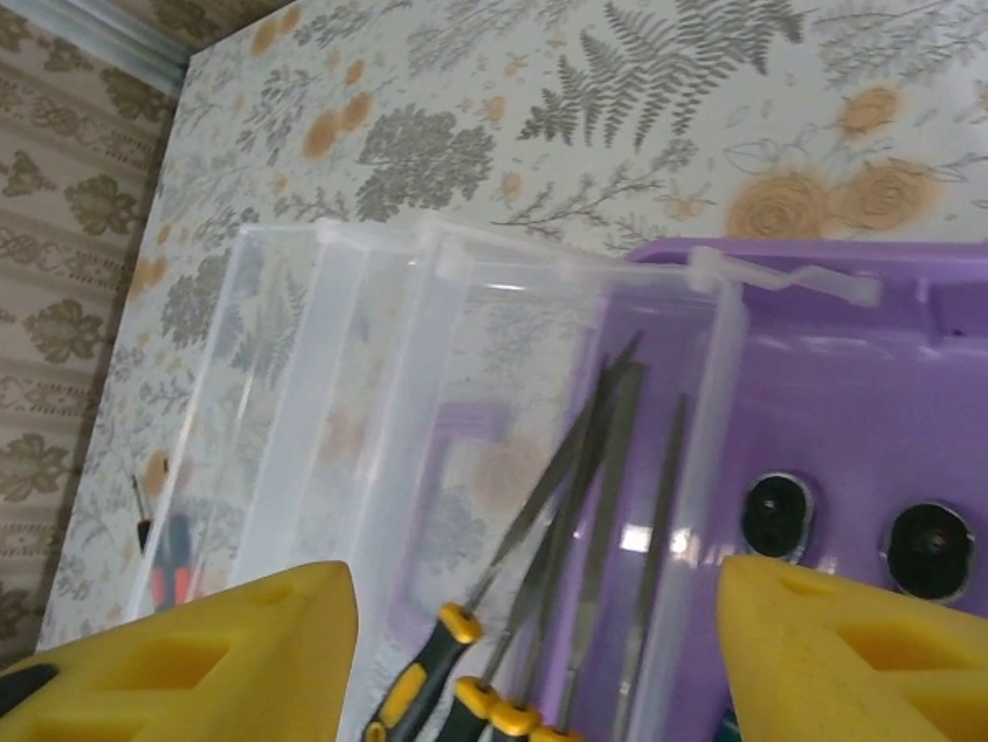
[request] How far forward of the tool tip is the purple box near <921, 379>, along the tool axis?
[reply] About 0.130 m.
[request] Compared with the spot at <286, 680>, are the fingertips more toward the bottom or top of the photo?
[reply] Top.
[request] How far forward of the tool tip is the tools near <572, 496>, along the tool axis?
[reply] About 0.100 m.
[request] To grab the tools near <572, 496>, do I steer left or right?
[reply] Right.
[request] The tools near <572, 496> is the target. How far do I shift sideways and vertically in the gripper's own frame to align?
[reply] 0.014 m to the right, then 0.062 m down.
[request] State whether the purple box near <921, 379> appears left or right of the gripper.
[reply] Right.
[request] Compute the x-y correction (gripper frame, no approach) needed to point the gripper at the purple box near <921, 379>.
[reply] 0.139 m to the right, then 0.035 m down.
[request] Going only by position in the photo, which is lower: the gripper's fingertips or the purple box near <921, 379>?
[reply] The gripper's fingertips.
